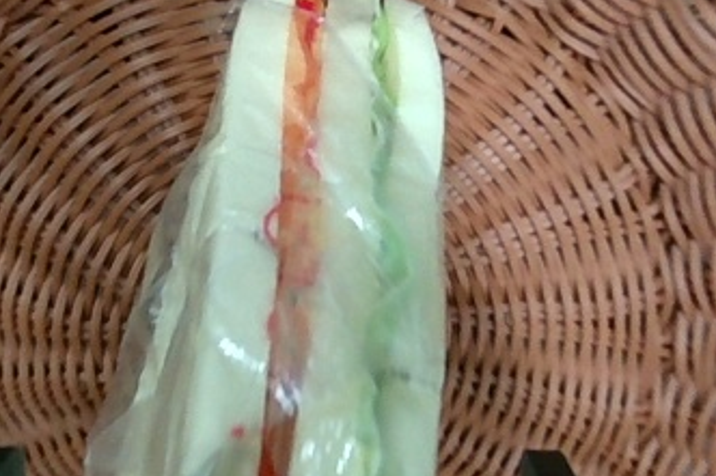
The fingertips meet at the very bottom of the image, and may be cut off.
How far is the sandwich @ <294, 356> from the end of the gripper fingers? Reply in plain English. -> Approximately 34 mm.
